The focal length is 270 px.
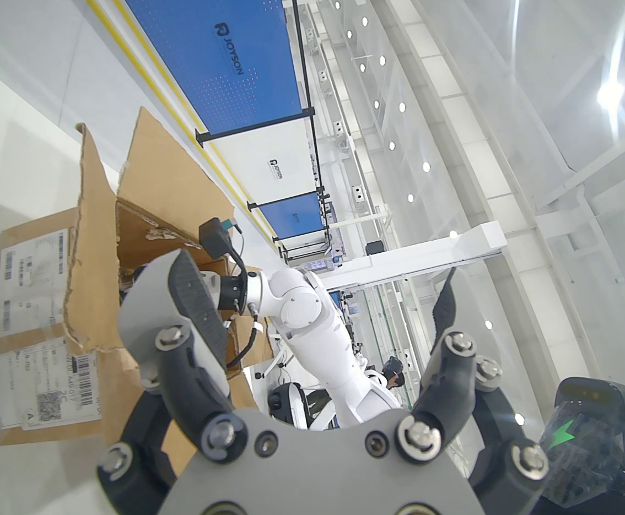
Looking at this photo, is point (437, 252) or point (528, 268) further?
point (437, 252)

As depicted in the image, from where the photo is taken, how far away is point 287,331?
471 millimetres

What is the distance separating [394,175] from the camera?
7.024 metres

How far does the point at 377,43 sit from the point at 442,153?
3575mm

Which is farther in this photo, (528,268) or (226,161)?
(528,268)

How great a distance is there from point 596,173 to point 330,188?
503.6cm

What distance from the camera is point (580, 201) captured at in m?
3.716

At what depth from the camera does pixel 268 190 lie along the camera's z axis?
353.6 centimetres

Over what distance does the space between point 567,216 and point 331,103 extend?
231.56 inches

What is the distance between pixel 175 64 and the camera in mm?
1935

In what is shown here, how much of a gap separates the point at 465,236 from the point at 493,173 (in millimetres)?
1239

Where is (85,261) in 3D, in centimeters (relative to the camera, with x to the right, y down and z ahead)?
(-15.1, 0.3, 17.4)

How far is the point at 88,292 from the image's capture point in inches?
6.81

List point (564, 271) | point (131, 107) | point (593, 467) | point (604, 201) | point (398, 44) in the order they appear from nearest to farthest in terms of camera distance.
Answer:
point (593, 467) < point (131, 107) < point (604, 201) < point (564, 271) < point (398, 44)

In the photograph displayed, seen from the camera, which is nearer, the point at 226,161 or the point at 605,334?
the point at 226,161

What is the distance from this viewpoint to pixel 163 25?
168.7cm

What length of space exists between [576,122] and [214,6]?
484.2 cm

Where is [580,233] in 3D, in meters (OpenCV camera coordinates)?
(4.298, -0.390, 3.835)

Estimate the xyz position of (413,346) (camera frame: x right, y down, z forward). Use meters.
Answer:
(2.614, 2.312, 6.695)

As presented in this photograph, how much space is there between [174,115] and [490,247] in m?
4.925

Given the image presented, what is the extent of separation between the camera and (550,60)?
3.449m

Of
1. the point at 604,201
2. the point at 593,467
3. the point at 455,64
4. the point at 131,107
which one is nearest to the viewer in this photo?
the point at 593,467

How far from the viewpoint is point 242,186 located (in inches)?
133.17
